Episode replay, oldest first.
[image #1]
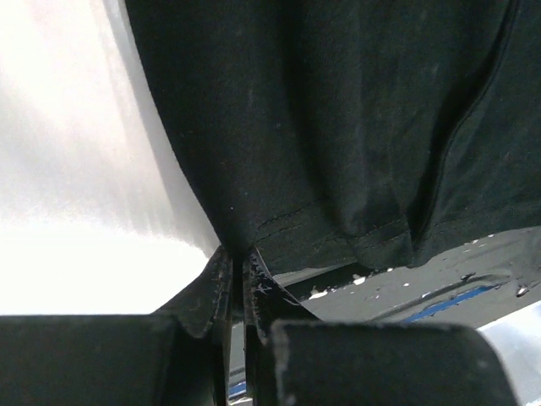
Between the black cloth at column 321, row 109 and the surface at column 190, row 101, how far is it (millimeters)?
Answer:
Close to 47 millimeters.
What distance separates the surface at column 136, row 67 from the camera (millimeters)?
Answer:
Close to 99 millimeters.
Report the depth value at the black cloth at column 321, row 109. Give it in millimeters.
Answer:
Maybe 131 millimeters.
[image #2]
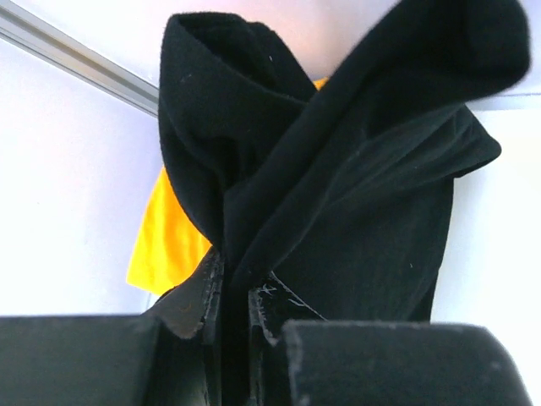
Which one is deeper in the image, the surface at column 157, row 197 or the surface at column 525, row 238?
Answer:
The surface at column 157, row 197 is deeper.
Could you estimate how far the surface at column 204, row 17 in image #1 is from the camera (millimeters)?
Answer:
It's about 99 millimeters away.
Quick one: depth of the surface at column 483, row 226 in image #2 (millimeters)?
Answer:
About 309 millimeters from the camera.
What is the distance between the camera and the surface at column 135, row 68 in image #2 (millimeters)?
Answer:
441 millimeters, roughly.
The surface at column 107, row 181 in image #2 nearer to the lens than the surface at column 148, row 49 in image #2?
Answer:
Nope
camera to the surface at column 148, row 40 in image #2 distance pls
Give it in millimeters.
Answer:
It's 361 millimeters away.
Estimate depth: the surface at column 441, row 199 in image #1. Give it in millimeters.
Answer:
197 millimeters, roughly.
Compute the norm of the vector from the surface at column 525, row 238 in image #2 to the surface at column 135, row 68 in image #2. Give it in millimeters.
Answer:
439 millimeters or so.
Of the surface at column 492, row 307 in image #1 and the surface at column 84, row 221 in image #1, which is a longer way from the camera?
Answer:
Looks like the surface at column 492, row 307 in image #1.
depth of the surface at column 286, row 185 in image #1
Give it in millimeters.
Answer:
About 149 millimeters.
